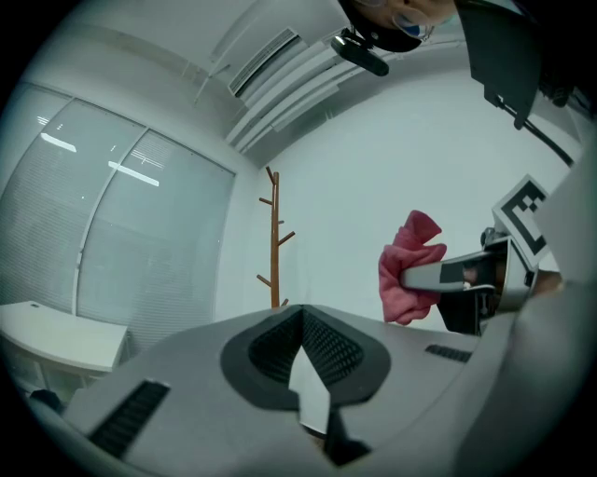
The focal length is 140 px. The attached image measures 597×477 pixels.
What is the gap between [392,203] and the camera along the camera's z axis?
22.53 inches

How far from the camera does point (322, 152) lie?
0.953 m

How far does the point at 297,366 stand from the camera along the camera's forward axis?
2.032 feet

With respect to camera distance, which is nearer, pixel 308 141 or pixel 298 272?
pixel 298 272

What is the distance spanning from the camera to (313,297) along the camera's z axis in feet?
2.291

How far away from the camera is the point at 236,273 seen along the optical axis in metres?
1.029

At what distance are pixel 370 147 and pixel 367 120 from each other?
0.283 meters

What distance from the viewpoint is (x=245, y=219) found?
115.0 cm

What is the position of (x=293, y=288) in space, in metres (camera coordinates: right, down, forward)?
(-0.036, 0.296, 0.796)

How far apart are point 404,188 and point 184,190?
1.293m

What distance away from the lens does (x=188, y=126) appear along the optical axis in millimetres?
750

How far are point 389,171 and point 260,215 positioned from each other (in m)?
0.991

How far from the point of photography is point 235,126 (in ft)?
3.510

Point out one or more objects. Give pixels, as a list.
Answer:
- cloth [395,270]
- rack [277,244]

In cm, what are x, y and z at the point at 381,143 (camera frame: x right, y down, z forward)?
(47.1, -53.9, 64.8)

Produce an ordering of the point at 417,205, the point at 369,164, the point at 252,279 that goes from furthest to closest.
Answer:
1. the point at 252,279
2. the point at 369,164
3. the point at 417,205

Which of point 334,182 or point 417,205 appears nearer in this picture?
point 417,205

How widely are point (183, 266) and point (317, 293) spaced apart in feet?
2.777
